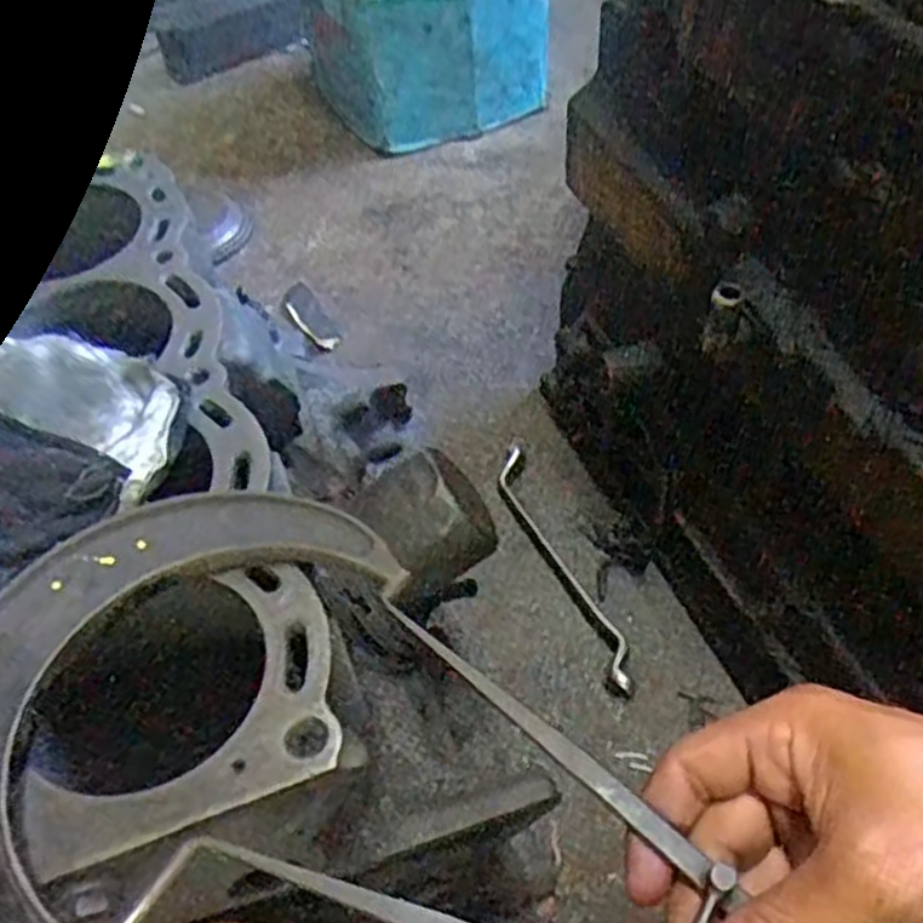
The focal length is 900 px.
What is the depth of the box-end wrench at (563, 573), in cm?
66.0
